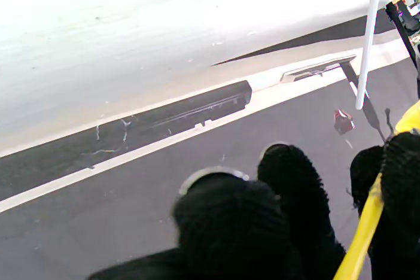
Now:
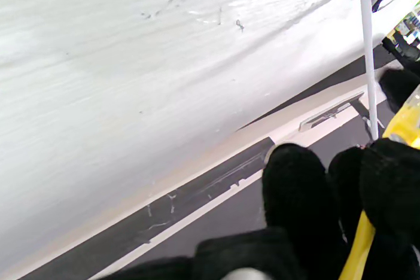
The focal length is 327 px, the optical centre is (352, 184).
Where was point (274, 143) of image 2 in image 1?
[252, 90]
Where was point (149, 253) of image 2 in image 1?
[91, 179]
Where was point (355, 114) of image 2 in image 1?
[342, 77]
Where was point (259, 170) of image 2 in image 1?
[229, 115]
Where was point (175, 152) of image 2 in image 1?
[137, 74]
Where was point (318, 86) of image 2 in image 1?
[310, 37]
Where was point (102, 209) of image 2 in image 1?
[41, 120]
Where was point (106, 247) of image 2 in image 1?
[41, 164]
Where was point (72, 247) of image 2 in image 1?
[1, 156]
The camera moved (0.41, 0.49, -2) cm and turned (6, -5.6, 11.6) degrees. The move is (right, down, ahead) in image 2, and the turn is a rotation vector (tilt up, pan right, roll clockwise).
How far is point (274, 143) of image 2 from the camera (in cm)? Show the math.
Match in image 1: (252, 90)
Lens distortion: small
With the camera's turn undone = (252, 90) rotated by (-6, 5.6, -11.6) degrees = (275, 146)
Parallax in y = 146 - 143 = 3 px, too small to triangulate
Depth ≈ 68.3 cm
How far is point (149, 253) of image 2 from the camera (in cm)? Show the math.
Match in image 1: (91, 179)
Lens distortion: small
With the camera's turn undone = (91, 179) rotated by (-6, 5.6, -11.6) degrees = (144, 259)
Parallax in y = 259 - 253 = 6 px, too small to triangulate
Depth ≈ 50.6 cm
